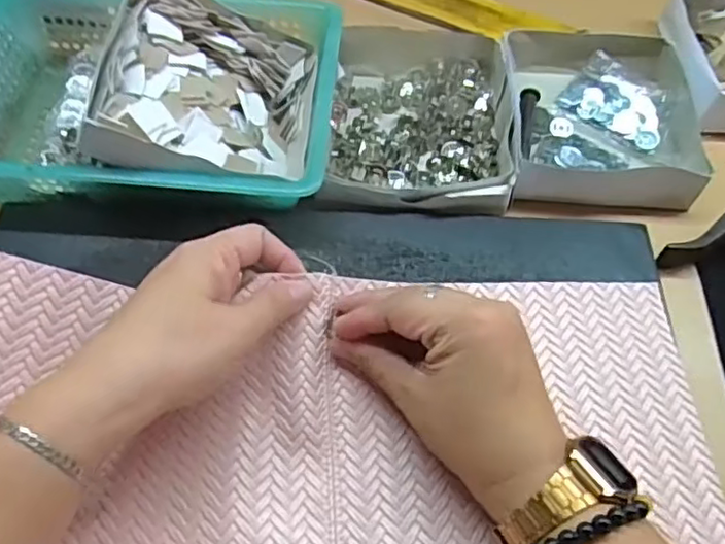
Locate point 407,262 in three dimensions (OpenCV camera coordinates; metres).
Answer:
(0.027, -0.006, 0.403)

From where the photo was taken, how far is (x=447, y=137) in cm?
47.9

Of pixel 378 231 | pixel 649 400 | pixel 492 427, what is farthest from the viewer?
pixel 378 231

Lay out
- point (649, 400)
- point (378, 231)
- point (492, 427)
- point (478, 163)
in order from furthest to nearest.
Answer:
point (478, 163)
point (378, 231)
point (649, 400)
point (492, 427)

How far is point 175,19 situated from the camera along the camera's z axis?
43.8 centimetres

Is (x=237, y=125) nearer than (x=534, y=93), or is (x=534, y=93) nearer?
(x=237, y=125)

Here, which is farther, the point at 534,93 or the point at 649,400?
the point at 534,93

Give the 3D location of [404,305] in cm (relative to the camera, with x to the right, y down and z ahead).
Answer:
(2.0, 1.6, 32.0)

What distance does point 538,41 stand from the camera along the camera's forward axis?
19.61 inches

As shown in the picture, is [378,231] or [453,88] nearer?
[378,231]

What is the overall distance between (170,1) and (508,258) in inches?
10.88

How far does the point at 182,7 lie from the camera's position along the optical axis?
17.30 inches

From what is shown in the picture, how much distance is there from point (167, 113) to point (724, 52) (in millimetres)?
399

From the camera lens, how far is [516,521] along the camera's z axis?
0.291 m

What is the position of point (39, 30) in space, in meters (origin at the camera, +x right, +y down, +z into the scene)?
(-0.237, -0.177, 0.486)

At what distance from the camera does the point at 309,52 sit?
474 mm

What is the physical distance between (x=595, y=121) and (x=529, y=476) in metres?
0.299

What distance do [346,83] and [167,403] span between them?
0.303 m

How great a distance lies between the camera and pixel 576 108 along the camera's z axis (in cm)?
49.5

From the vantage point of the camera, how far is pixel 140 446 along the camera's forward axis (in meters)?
0.339

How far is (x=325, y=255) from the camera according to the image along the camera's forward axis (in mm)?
403

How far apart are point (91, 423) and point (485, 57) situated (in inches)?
14.76
